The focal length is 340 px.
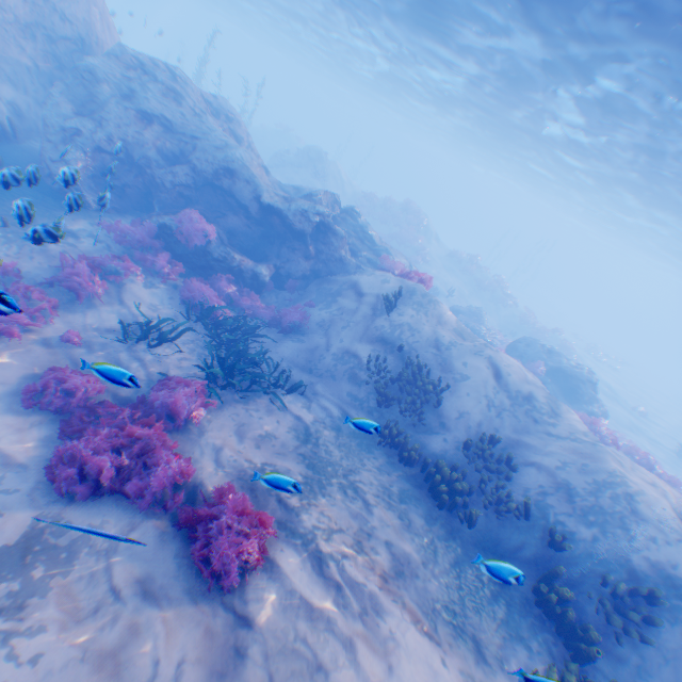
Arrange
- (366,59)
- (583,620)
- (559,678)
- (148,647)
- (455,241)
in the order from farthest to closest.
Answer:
(455,241) → (366,59) → (583,620) → (559,678) → (148,647)

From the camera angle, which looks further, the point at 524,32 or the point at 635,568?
the point at 524,32

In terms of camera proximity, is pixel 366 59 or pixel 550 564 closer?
pixel 550 564

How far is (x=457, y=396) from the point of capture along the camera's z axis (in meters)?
10.5

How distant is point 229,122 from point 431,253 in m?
21.2

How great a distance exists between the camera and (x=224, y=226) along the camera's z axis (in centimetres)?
1316

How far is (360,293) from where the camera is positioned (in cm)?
1309

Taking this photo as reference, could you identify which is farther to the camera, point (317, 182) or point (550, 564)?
point (317, 182)

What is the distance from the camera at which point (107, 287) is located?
9414mm

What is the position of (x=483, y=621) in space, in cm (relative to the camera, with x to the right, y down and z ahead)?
(245, 483, 587)

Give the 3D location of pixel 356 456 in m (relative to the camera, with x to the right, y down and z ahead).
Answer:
(0.39, 2.92, 8.61)

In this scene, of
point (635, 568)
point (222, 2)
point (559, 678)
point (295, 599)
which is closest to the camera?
point (295, 599)

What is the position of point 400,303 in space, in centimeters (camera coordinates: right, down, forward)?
(216, -138, 1248)

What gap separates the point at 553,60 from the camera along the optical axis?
46.1ft

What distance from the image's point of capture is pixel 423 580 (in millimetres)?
6031

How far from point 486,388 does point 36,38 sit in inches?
820

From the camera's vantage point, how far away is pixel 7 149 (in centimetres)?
1137

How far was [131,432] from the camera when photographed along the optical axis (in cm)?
616

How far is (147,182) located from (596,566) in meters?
17.0

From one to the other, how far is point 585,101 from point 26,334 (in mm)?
23012

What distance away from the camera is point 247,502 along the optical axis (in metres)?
5.61

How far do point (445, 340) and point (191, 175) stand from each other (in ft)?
36.7

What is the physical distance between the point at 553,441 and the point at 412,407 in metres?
3.80
